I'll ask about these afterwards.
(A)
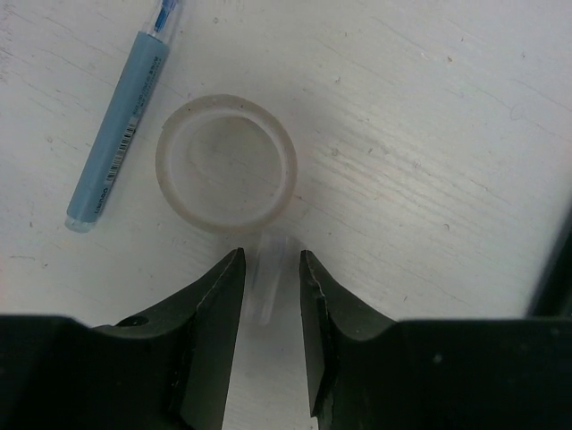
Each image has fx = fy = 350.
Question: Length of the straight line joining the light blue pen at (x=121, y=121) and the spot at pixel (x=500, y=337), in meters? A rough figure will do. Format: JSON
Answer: {"answer_m": 0.14}

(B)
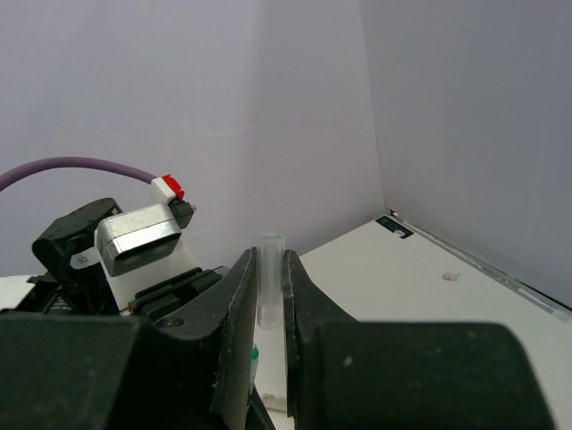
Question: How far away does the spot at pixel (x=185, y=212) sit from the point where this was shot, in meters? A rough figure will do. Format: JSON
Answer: {"answer_m": 0.23}

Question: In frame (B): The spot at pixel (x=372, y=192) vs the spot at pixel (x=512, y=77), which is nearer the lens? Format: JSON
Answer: {"answer": "spot at pixel (x=512, y=77)"}

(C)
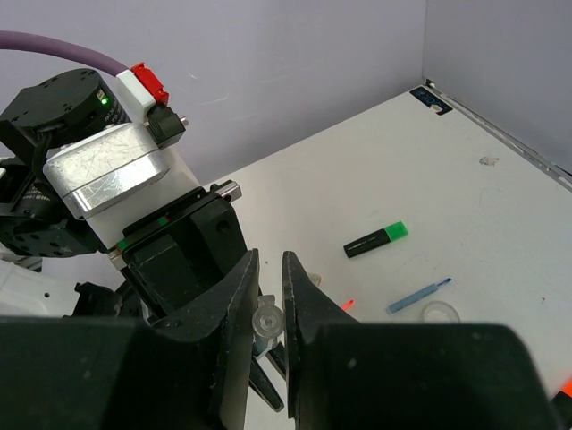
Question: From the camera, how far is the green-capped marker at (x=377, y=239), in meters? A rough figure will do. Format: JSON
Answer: {"answer_m": 0.57}

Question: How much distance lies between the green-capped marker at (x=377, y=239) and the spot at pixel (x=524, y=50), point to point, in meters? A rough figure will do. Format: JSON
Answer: {"answer_m": 0.39}

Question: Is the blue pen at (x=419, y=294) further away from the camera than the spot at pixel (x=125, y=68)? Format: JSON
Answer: {"answer": true}

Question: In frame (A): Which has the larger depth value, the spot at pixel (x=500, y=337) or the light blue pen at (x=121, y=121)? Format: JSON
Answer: {"answer": "light blue pen at (x=121, y=121)"}

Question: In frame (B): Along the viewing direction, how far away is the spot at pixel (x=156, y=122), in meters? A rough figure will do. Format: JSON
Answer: {"answer_m": 0.65}

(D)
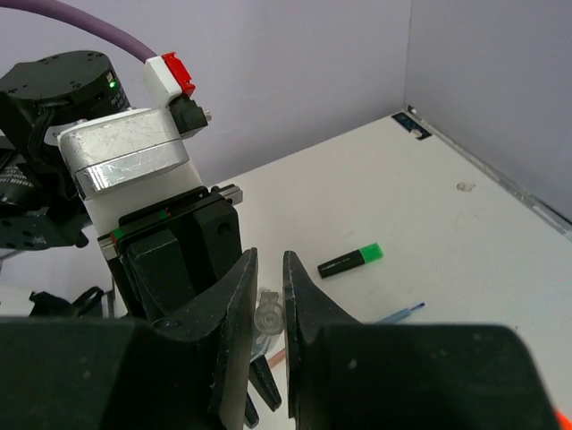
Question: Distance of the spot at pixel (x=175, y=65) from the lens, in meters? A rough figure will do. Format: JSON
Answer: {"answer_m": 0.15}

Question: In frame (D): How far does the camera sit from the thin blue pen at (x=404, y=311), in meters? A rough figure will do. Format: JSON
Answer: {"answer_m": 0.47}

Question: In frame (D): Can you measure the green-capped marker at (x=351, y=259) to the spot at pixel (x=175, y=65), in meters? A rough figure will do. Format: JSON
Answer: {"answer_m": 0.41}

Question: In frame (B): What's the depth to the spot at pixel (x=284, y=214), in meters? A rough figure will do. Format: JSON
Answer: {"answer_m": 0.84}

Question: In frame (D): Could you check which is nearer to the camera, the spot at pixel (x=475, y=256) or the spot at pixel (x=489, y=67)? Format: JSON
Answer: {"answer": "spot at pixel (x=475, y=256)"}

